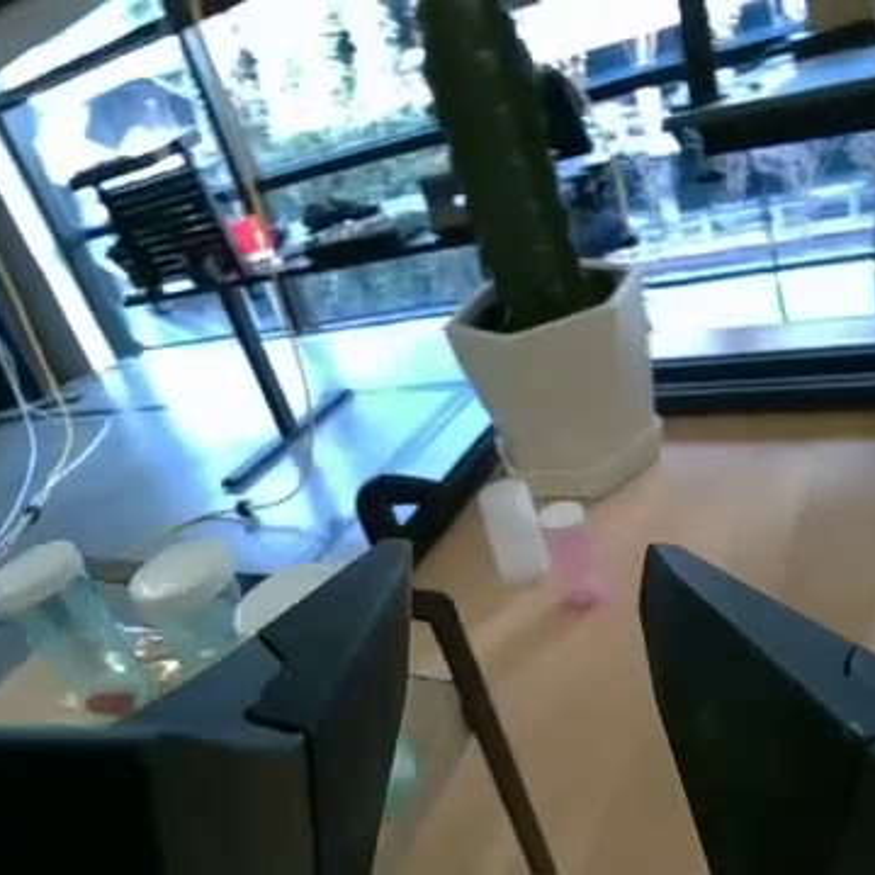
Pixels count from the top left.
> fingers to the pink bottle at 565,526 how far
34.3 cm
> How far left or right of the fingertips is the white cap at 47,569?
left 13.7 cm
> The white cap at 47,569: still ahead of the fingertips after they advance 5.1 cm in the direction they face?
yep
